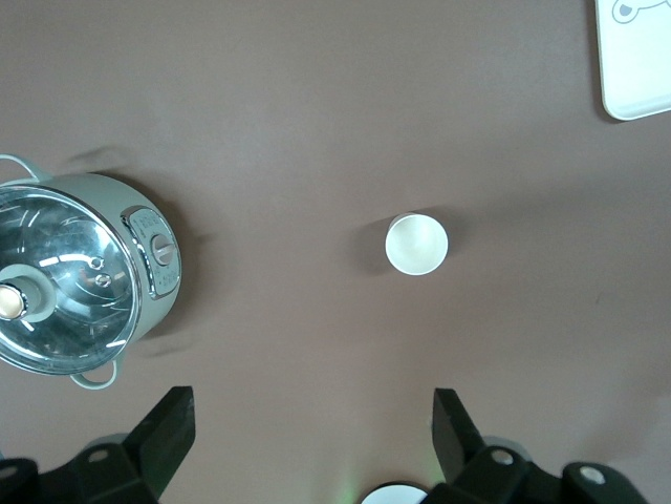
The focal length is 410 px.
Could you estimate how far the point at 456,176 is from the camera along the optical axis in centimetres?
56.2

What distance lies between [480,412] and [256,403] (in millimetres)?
367

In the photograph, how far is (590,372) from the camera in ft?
2.066

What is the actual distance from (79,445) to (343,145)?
0.688 m

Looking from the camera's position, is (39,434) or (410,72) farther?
(39,434)

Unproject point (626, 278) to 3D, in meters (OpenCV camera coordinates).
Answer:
(0.421, 0.032, 0.589)

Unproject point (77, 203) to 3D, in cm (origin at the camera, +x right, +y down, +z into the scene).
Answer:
(-30.0, -6.1, 46.1)

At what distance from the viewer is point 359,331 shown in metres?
0.630

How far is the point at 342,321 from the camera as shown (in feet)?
2.055

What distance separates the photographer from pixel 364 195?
575 mm

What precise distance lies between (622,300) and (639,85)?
0.298 metres

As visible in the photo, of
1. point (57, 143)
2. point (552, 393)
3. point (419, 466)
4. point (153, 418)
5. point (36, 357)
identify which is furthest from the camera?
point (419, 466)

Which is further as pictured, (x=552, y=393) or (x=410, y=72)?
(x=552, y=393)

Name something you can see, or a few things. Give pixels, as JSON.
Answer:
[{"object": "glass lid", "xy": [73, 275]}]

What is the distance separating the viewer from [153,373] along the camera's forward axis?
66.5 centimetres

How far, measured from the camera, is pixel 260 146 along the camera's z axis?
1.848 feet

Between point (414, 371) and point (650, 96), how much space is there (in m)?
0.495

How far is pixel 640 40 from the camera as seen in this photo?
506 millimetres
